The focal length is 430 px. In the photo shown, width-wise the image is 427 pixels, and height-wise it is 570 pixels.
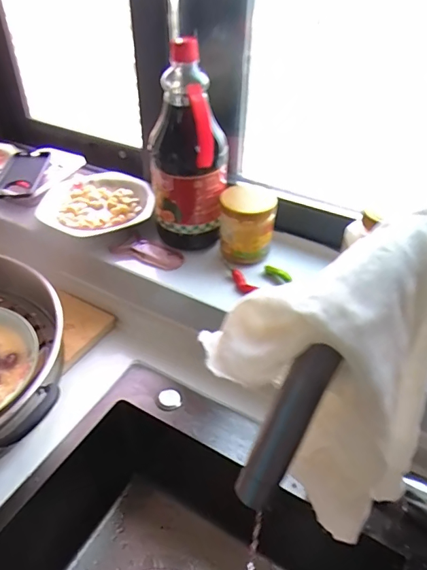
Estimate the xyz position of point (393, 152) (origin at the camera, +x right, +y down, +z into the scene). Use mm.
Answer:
(369, -273, 885)

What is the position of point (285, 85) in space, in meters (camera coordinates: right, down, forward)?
(0.120, -0.331, 0.714)

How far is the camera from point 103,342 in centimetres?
67.9

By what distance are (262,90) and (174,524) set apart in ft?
2.275

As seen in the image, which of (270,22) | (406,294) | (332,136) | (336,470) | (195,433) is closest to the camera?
(406,294)

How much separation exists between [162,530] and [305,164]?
68.2cm

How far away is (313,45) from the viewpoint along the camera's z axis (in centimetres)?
71.6

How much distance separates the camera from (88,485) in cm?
61.7

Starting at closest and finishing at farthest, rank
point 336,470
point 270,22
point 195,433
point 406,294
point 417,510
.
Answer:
point 406,294 < point 336,470 < point 417,510 < point 195,433 < point 270,22

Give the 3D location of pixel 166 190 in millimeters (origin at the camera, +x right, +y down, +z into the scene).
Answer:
(-70, -139, 636)

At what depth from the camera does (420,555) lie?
1.540ft

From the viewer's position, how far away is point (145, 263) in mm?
692

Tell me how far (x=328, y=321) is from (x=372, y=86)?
76.6 cm

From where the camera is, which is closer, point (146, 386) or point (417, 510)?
point (417, 510)

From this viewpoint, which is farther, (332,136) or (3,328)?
(332,136)

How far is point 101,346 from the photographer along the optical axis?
2.211 feet

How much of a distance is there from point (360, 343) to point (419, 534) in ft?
1.383

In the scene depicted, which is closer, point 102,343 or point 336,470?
point 336,470

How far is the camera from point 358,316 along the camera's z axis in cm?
19.5

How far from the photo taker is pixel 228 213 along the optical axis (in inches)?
24.17

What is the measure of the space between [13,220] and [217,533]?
63.4cm

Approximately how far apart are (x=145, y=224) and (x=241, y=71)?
27.2cm

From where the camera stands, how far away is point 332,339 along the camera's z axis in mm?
193
